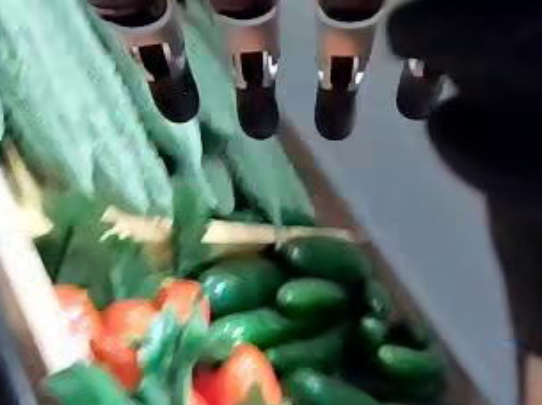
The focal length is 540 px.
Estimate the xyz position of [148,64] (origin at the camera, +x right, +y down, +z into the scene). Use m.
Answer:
(-0.035, -0.039, 0.152)

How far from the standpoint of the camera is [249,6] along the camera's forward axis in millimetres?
147

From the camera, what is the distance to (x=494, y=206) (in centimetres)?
6.2

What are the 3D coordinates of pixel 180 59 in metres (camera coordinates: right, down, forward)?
(-0.026, -0.042, 0.157)

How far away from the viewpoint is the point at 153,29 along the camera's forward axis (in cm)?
13.5

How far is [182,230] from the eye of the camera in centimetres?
34.8

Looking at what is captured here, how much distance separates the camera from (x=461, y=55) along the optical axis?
2.23 inches

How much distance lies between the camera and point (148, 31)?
13.5 cm

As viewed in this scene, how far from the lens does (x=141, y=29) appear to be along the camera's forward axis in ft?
0.439

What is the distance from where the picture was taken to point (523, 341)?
0.069 metres

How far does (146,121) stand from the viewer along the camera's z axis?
44.3 centimetres

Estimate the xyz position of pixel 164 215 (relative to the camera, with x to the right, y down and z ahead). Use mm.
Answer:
(-73, 9, 370)
